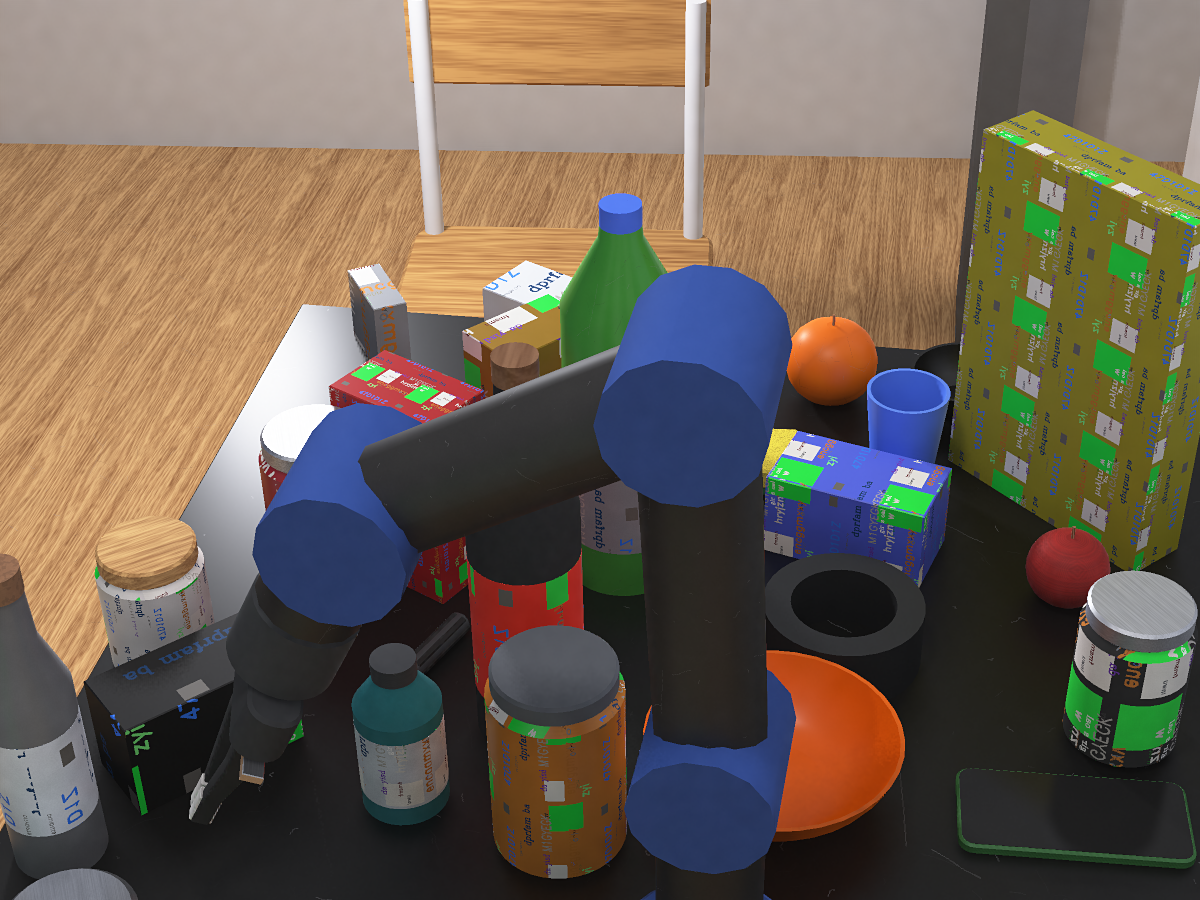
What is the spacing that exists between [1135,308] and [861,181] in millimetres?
2617

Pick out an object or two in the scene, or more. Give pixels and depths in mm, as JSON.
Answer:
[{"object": "cup", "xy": [907, 413], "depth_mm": 1495}, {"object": "jar", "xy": [1130, 669], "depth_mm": 1253}]

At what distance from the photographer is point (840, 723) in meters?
1.324

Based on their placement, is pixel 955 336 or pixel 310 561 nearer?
pixel 310 561

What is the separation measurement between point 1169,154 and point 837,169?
2.252ft

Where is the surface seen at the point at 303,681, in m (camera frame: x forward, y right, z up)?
(1.058, -0.162, -0.127)

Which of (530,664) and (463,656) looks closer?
(530,664)

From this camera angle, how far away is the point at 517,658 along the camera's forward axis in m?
1.189

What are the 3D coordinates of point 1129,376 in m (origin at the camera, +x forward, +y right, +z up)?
(1.405, 0.385, 0.053)

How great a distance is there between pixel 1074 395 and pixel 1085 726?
27.8 centimetres

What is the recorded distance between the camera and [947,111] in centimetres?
397.0

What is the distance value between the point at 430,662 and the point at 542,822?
22.5 centimetres

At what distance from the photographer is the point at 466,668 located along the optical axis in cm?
140.3

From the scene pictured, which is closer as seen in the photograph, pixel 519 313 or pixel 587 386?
pixel 587 386

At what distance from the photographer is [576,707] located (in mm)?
1153

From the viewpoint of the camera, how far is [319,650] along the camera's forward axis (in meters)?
1.043

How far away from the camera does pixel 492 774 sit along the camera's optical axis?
1.213 m

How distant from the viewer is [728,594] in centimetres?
95.9
